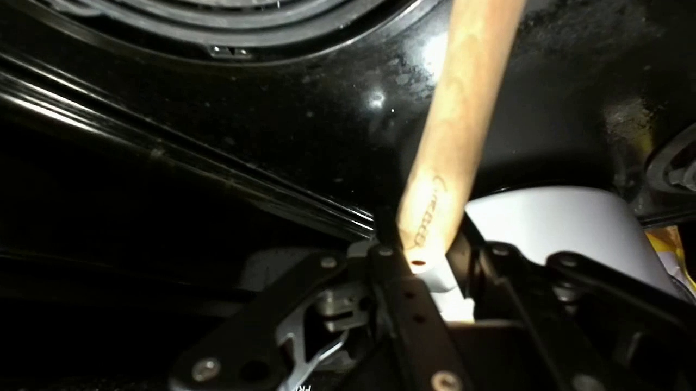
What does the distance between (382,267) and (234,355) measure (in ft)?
0.159

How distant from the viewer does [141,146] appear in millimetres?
262

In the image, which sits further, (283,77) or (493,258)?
(283,77)

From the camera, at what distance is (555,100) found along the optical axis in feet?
0.869

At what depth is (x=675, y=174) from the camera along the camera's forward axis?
0.362 meters

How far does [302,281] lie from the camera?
109 mm

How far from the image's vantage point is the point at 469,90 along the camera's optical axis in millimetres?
133

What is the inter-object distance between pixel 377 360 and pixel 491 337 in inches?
1.08

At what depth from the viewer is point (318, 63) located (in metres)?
0.217

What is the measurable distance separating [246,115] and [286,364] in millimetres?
197

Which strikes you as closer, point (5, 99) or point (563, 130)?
point (5, 99)

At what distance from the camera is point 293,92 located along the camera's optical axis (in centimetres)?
24.3

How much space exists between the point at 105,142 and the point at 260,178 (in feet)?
0.375

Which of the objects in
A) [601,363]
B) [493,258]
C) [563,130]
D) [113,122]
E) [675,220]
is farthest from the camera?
[675,220]

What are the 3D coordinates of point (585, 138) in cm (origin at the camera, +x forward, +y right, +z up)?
(31.2, 18.4, 4.5)

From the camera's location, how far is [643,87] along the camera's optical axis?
0.256 meters

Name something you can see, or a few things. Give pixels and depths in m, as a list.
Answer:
- wooden spoon (459, 119): 0.136 m

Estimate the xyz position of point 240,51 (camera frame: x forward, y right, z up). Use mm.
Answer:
(210, -58, 77)
